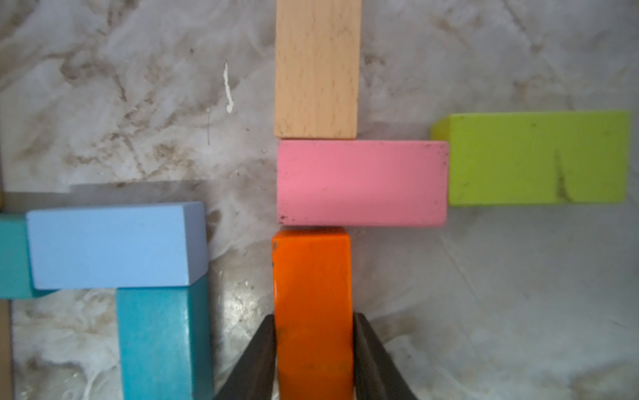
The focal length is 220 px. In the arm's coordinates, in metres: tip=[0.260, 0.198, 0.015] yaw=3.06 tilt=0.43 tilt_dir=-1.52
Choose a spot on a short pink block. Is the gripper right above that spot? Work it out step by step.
Short pink block: at (344, 182)
Where the gripper would land: (316, 327)
Gap right in the picture ≈ 0.010 m
Gap up in the picture ≈ 0.057 m
Picture right, in the arm's axes = (cos(yaw), sin(yaw)) = (cos(3.06), sin(3.06)) = (-0.997, 0.082)
Picture up, in the arm's axes = (-sin(yaw), cos(yaw)) = (-0.082, -0.997)
Move = gap right × picture right + gap up × picture up = 0.010 × (-0.997, 0.082) + 0.057 × (-0.082, -0.997) = (-0.015, -0.056) m
Goal = tip + move = (0.260, 0.198) + (-0.015, -0.056) = (0.245, 0.142) m
Distance to move = √((-0.015)² + (-0.056)²) = 0.058 m
Lined up (within 0.02 m)? 0.058 ≥ 0.02, so no
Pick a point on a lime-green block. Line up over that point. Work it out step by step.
Lime-green block: at (522, 157)
Where the gripper would land: (316, 327)
Gap right in the picture ≈ 0.071 m
Gap up in the picture ≈ 0.066 m
Picture right, in the arm's axes = (cos(yaw), sin(yaw)) = (cos(3.06), sin(3.06)) = (-0.997, 0.082)
Picture up, in the arm's axes = (-sin(yaw), cos(yaw)) = (-0.082, -0.997)
Move = gap right × picture right + gap up × picture up = 0.071 × (-0.997, 0.082) + 0.066 × (-0.082, -0.997) = (-0.076, -0.060) m
Goal = tip + move = (0.260, 0.198) + (-0.076, -0.060) = (0.184, 0.138) m
Distance to move = √((-0.076)² + (-0.060)²) = 0.097 m
Lined up already (within 0.02 m)? 0.097 ≥ 0.02, so no
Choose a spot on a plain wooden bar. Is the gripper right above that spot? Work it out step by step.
Plain wooden bar: at (318, 27)
Where the gripper would land: (316, 327)
Gap right in the picture ≈ 0.000 m
Gap up in the picture ≈ 0.106 m
Picture right, in the arm's axes = (cos(yaw), sin(yaw)) = (cos(3.06), sin(3.06)) = (-0.997, 0.082)
Picture up, in the arm's axes = (-sin(yaw), cos(yaw)) = (-0.082, -0.997)
Move = gap right × picture right + gap up × picture up = 0.000 × (-0.997, 0.082) + 0.106 × (-0.082, -0.997) = (-0.009, -0.106) m
Goal = tip + move = (0.260, 0.198) + (-0.009, -0.106) = (0.251, 0.092) m
Distance to move = √((-0.009)² + (-0.106)²) = 0.106 m
Lined up (within 0.02 m)? 0.106 ≥ 0.02, so no
